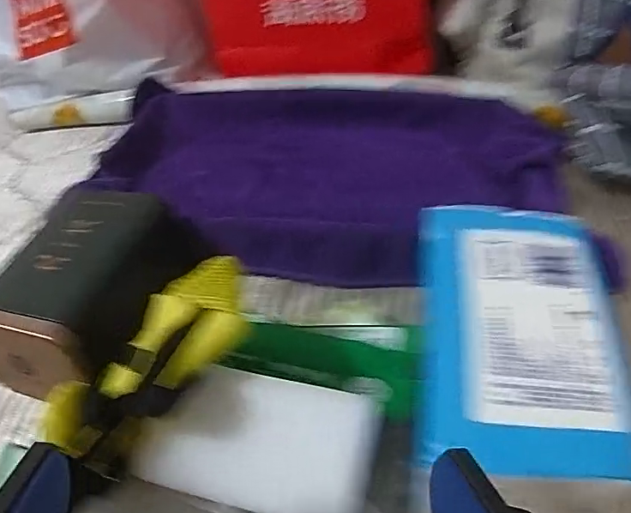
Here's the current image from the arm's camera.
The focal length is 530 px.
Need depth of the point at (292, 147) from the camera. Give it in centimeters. ~45.0 centimeters
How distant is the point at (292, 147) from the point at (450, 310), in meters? ~0.267 meters
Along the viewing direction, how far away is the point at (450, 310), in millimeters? ~223 millimeters
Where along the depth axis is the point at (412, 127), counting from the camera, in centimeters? ~45.2 centimeters
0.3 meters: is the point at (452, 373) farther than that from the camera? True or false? false
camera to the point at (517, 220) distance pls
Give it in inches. ~10.5 inches
